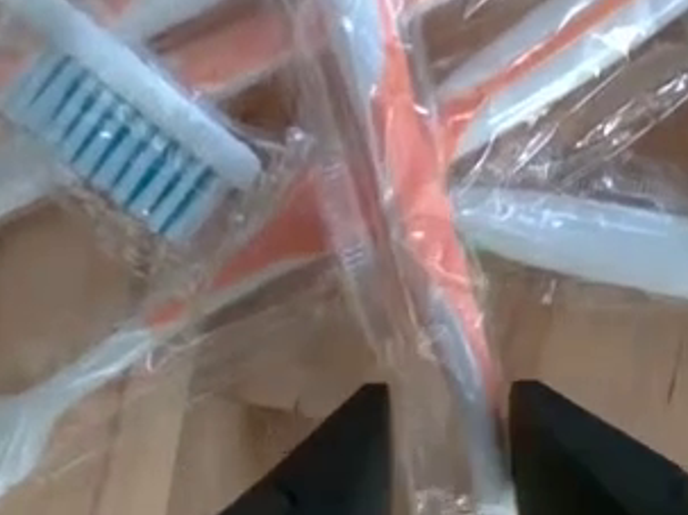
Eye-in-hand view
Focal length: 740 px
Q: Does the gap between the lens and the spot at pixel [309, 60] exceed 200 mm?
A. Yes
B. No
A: B. No
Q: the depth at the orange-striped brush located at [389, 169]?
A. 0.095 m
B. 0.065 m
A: A. 0.095 m
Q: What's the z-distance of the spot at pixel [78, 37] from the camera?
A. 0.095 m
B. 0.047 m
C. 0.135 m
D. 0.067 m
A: A. 0.095 m
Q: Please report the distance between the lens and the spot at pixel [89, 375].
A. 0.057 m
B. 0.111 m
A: B. 0.111 m
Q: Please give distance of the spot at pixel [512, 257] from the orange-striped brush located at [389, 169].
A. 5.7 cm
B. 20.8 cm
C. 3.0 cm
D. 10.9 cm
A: C. 3.0 cm
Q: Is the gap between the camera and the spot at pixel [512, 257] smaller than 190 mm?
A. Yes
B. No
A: A. Yes
